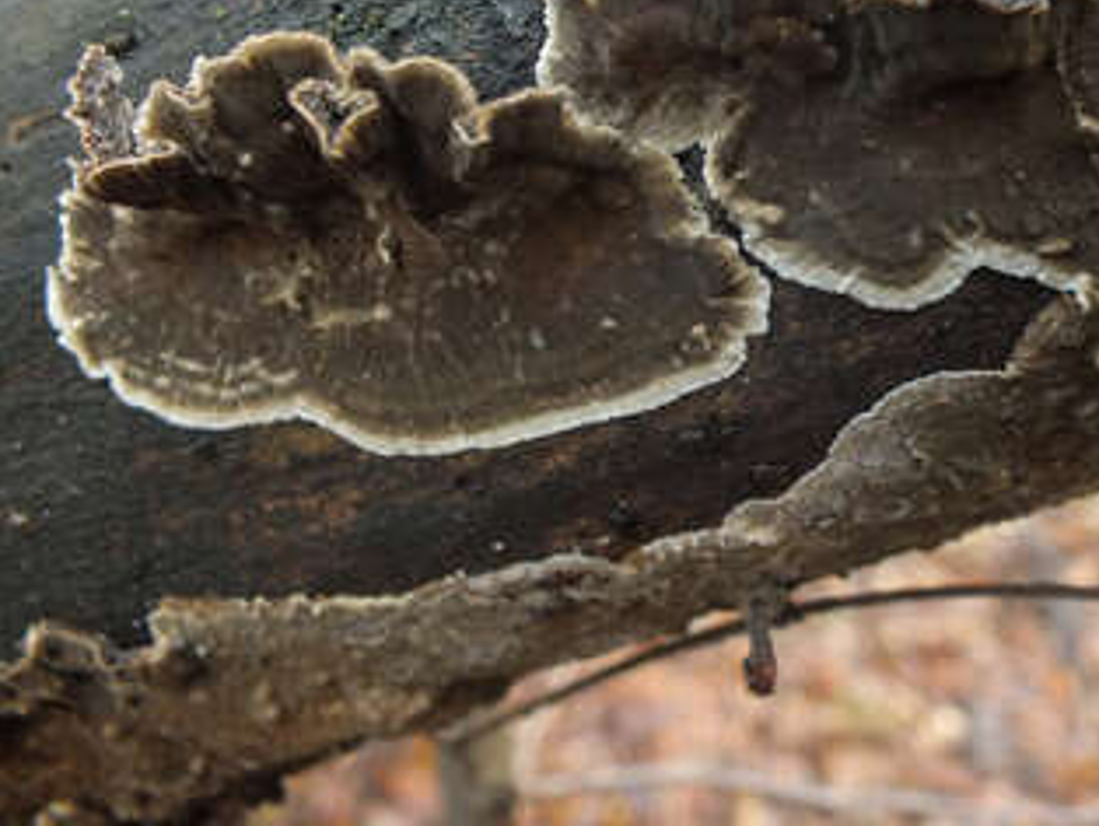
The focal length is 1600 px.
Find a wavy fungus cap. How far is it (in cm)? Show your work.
Location: (379, 253)
Edges: (64, 211), (764, 302)
Size in the image = √((764 - 64)² + (302 - 211)²) = 706 px
True size ≈ 4.5 cm
Depth = focal length · true size / size in the image = 1600 · 4.5 / 706 = 10.2 cm
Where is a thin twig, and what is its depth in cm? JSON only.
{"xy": [761, 642], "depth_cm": 11.9}
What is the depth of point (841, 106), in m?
0.101
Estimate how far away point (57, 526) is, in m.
0.112
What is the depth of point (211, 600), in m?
0.113
